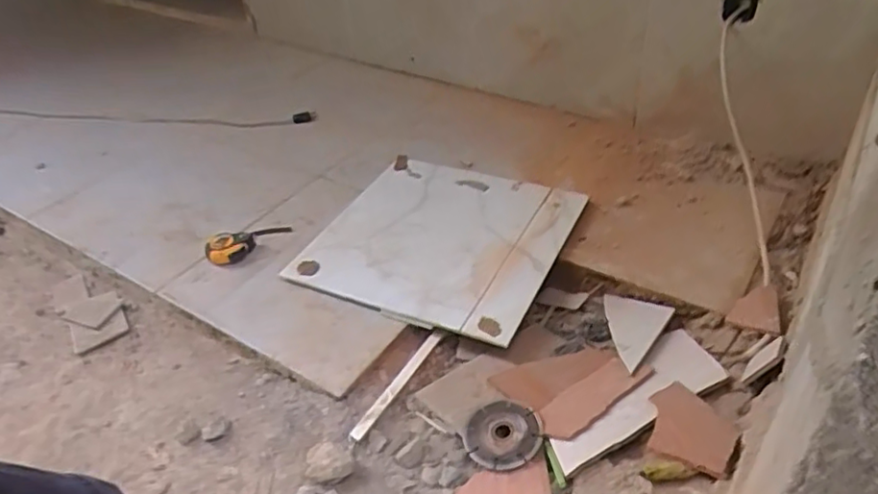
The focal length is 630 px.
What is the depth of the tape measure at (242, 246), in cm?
110.1
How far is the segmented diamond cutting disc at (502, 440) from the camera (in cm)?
77.4
